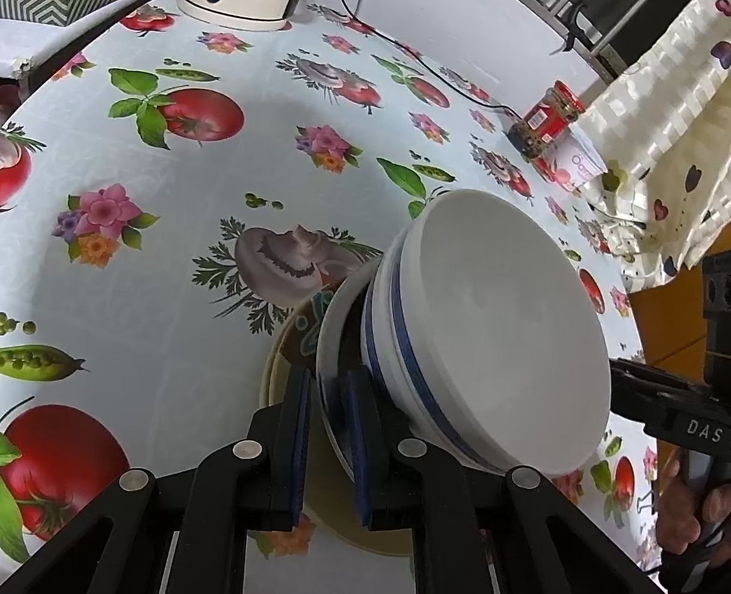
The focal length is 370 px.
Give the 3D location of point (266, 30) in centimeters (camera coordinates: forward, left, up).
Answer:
(33.9, 10.6, 31.0)

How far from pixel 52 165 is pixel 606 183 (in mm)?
909

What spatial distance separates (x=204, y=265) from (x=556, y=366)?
6.99 inches

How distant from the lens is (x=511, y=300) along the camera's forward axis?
0.15 m

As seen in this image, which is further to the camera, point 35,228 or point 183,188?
point 183,188

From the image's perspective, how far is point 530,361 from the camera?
13.5cm

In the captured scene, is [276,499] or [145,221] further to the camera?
[145,221]

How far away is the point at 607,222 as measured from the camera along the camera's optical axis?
694 millimetres

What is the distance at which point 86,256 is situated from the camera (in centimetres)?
15.0

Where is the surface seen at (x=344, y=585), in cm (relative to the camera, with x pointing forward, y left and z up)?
(14.5, 0.6, -14.6)

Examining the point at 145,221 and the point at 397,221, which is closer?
the point at 145,221

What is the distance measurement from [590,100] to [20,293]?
3.280ft

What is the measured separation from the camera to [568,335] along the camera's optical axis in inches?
5.74

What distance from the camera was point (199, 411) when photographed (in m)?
0.15

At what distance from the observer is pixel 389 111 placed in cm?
36.2

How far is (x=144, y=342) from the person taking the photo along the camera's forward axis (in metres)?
0.15

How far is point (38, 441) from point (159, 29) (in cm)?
37.0

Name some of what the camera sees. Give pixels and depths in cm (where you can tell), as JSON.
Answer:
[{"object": "round table", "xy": [159, 264], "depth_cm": 17.1}, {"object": "red-lidded jar", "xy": [547, 119], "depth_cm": 47.2}, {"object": "spotted curtain", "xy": [700, 108]}]
